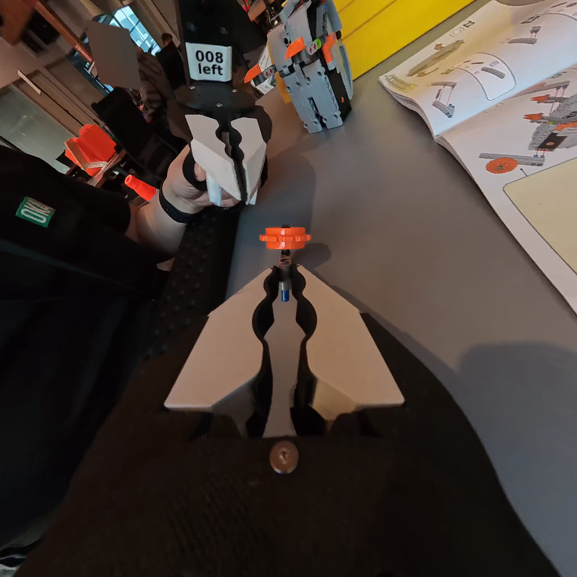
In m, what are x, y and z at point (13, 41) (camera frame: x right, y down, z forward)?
(-5.078, -4.562, 4.463)

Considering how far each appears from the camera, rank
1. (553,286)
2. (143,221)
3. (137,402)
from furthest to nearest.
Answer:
(143,221) → (553,286) → (137,402)

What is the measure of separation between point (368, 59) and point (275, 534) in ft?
1.57

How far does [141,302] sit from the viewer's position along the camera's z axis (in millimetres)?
287

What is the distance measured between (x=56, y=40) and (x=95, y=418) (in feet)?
26.43

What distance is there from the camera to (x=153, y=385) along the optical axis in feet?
0.23

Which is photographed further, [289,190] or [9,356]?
[289,190]

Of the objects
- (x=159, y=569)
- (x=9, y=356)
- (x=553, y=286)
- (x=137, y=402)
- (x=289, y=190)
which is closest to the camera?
(x=159, y=569)

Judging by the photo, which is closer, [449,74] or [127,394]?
[127,394]

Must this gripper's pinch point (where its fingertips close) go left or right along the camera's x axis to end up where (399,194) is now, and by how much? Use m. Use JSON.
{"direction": "right", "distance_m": 0.094}

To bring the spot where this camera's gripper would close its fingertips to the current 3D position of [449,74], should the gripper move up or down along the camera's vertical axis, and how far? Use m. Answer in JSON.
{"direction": "up", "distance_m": 0.178}

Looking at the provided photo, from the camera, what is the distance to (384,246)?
18.4cm

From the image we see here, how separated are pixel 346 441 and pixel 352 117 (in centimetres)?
36.6

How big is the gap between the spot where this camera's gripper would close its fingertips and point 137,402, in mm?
106

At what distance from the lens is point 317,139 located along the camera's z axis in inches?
12.86

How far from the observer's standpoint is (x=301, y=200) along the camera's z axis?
10.79 inches

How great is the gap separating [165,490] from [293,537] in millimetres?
25

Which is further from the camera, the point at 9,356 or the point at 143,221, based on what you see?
the point at 143,221

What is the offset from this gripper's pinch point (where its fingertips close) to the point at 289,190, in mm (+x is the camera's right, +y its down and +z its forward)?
(3, -107, 145)

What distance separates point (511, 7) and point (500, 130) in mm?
203

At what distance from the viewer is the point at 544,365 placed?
4.23 inches

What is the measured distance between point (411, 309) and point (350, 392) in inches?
4.07

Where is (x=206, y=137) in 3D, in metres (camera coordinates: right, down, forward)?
(-0.065, -0.118, 0.190)

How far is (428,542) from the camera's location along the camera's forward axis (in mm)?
40

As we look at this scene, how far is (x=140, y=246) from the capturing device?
1.065 ft

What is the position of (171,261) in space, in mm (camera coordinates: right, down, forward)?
(-191, -45, 395)

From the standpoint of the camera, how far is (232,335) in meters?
0.09
